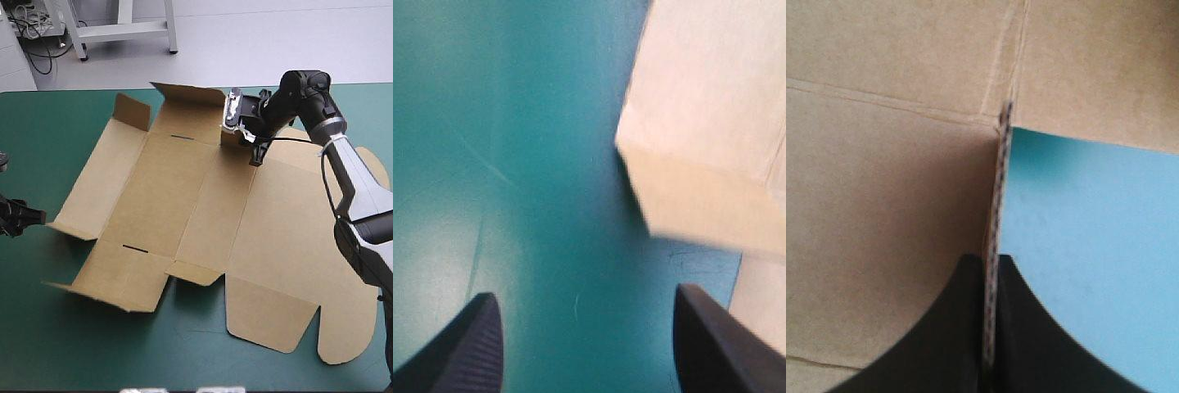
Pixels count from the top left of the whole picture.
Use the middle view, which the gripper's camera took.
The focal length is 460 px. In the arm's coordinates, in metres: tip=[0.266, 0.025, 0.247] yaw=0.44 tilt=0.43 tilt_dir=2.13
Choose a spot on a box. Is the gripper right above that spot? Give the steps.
Box: pixel (716, 197)
Spot straight below the gripper: (599, 268)
Gap right in the image ≈ 0.073 m
Gap up in the image ≈ 0.043 m
Image right, in the arm's axes = (cos(yaw), sin(yaw)) = (cos(0.44), sin(0.44)) = (0.905, 0.426)
Image up, in the arm's axes = (-sin(yaw), cos(yaw)) = (-0.426, 0.905)
Move = gap right × image right + gap up × image up = 0.073 × (0.905, 0.426) + 0.043 × (-0.426, 0.905) = (0.048, 0.070) m
Target = tip + move = (0.266, 0.025) + (0.048, 0.070) = (0.314, 0.095) m
Distance to move = √(0.048² + 0.070²) = 0.085 m
Lined up (within 0.02 m)? 0.085 ≥ 0.02, so no
